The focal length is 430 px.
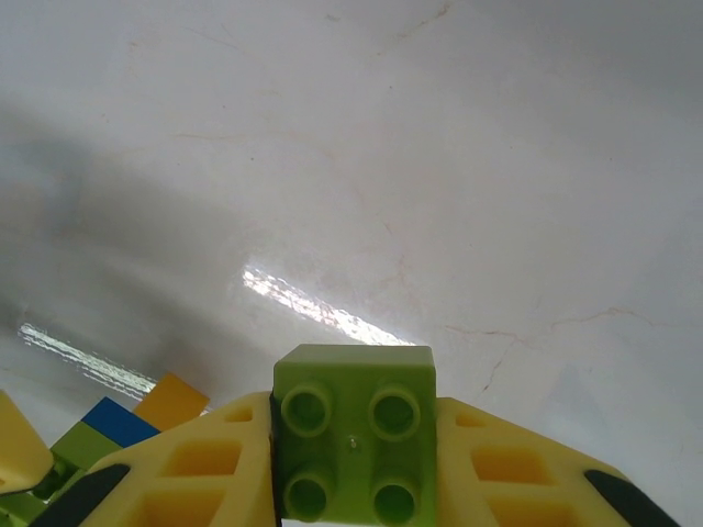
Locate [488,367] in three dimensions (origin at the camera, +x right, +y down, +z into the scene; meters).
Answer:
(0.076, 0.057, 0.235)

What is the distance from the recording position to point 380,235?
21.8 centimetres

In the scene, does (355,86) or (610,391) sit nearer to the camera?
(355,86)

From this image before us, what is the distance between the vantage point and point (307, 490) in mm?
81

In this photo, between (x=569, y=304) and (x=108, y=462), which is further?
(x=569, y=304)

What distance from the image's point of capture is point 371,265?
224 mm

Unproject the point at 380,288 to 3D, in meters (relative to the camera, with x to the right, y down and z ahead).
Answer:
(0.016, 0.013, 0.228)

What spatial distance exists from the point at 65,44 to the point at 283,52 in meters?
0.109

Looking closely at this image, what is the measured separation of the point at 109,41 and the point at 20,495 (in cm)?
20.7

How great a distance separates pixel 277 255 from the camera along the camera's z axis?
229 mm

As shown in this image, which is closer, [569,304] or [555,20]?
[555,20]

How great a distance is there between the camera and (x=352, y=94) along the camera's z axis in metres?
0.197

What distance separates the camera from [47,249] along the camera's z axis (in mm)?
247

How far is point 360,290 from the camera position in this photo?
229mm

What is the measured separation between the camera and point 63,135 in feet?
0.729

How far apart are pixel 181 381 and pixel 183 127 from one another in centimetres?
15.2

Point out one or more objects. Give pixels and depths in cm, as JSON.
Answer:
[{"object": "square lime-green four-stud plastic brick", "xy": [355, 422], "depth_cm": 8.1}]

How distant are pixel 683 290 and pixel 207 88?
24.9cm
